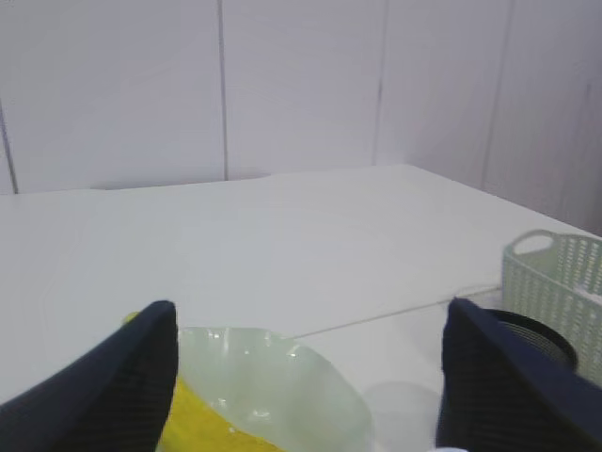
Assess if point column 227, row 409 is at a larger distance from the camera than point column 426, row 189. no
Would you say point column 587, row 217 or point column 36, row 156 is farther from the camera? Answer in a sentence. That would be point column 587, row 217.
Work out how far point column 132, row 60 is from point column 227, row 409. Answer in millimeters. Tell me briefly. Somewhere around 706 millimeters.
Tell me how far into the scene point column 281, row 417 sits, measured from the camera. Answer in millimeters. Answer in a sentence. Its depth is about 373 millimeters.
